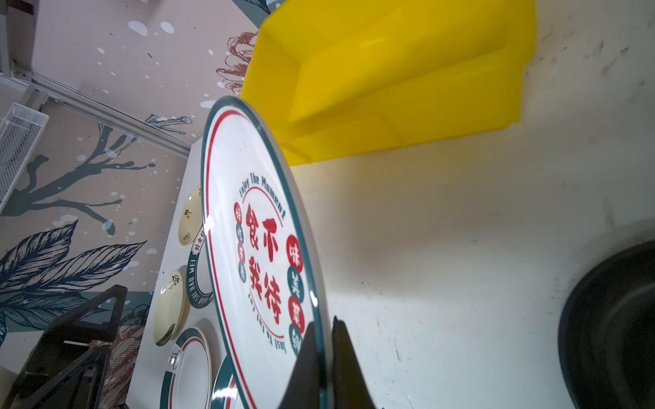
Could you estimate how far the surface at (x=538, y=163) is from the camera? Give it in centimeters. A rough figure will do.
19 cm
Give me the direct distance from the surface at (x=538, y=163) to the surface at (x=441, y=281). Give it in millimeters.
124 mm
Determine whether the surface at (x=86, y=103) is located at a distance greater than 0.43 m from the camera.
Yep
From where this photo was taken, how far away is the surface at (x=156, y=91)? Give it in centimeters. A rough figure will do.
62 cm
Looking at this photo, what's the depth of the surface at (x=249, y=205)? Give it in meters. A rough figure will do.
0.16 m
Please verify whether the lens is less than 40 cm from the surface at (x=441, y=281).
Yep
